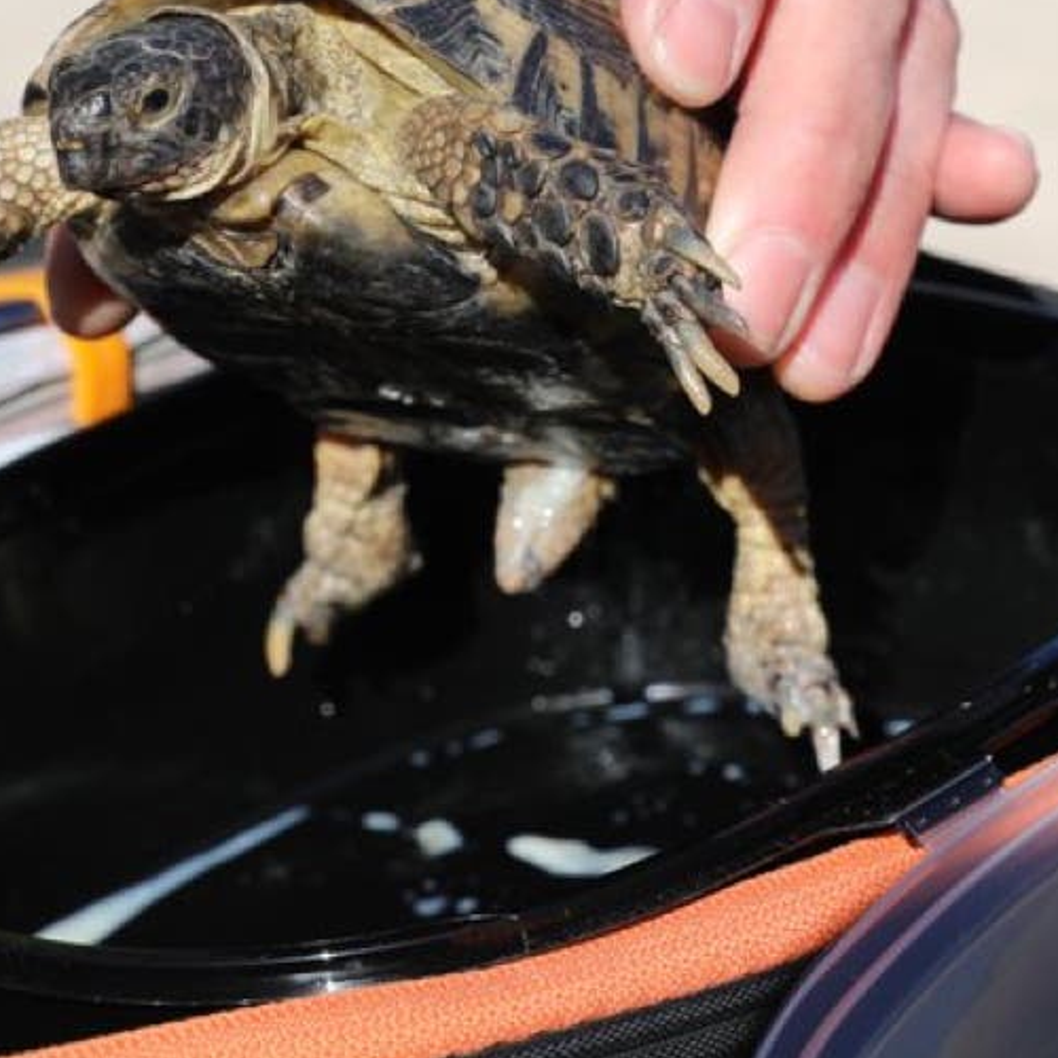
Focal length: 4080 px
What distance separates the tortoise @ (379, 240) from the camera (m)? No need to be exact. 0.65 metres
